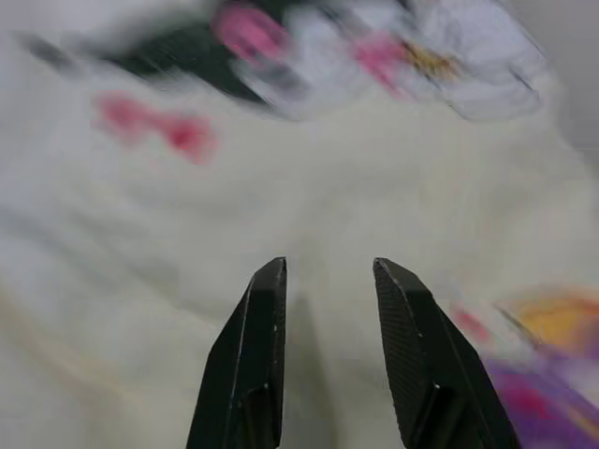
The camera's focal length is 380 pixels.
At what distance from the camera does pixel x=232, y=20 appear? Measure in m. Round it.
Its depth is about 0.24 metres.
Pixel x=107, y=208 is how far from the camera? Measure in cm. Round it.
Depth: 16 centimetres.
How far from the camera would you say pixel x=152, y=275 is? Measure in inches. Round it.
I'd estimate 6 inches.
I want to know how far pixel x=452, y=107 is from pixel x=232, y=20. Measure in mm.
Straight line: 143 millimetres.
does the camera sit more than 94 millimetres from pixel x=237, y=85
Yep.
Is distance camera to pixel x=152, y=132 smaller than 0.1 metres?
Nope.
